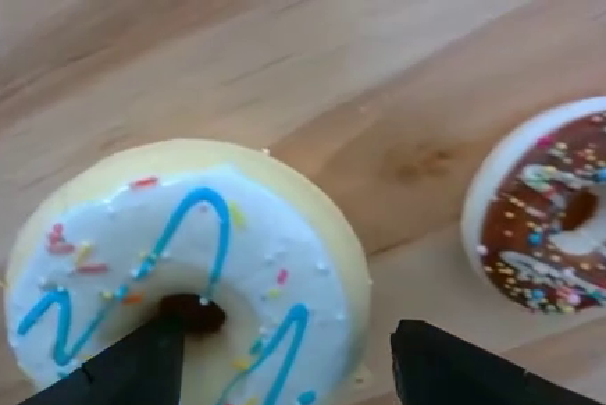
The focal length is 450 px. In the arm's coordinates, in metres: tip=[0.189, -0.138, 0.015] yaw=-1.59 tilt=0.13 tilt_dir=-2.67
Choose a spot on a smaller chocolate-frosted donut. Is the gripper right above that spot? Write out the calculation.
Smaller chocolate-frosted donut: at (581, 209)
Going straight down, the gripper lands at: (292, 333)
Error right in the image ≈ 0.065 m
Error up in the image ≈ 0.029 m
Image right, in the arm's axes = (cos(yaw), sin(yaw)) = (cos(-1.59), sin(-1.59)) = (-0.019, -1.000)
Image up, in the arm's axes = (-sin(yaw), cos(yaw)) = (1.000, -0.019)
Move = error right × image right + error up × image up = 0.065 × (-0.019, -1.000) + 0.029 × (1.000, -0.019) = (0.028, -0.066) m
Goal = tip + move = (0.189, -0.138) + (0.028, -0.066) = (0.217, -0.204) m
Length of the move = √(0.028² + (-0.066)²) = 0.072 m
Lined up (within 0.02 m)? 0.072 ≥ 0.02, so no
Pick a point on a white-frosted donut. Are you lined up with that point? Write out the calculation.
White-frosted donut: at (185, 313)
Going straight down, the gripper lands at: (292, 333)
Error right in the image ≈ -0.025 m
Error up in the image ≈ 0.009 m
Image right, in the arm's axes = (cos(yaw), sin(yaw)) = (cos(-1.59), sin(-1.59)) = (-0.019, -1.000)
Image up, in the arm's axes = (-sin(yaw), cos(yaw)) = (1.000, -0.019)
Move = error right × image right + error up × image up = -0.025 × (-0.019, -1.000) + 0.009 × (1.000, -0.019) = (0.009, 0.025) m
Goal = tip + move = (0.189, -0.138) + (0.009, 0.025) = (0.198, -0.113) m
Length of the move = √(0.009² + 0.025²) = 0.027 m
Lined up (within 0.02 m)? 0.027 ≥ 0.02, so no
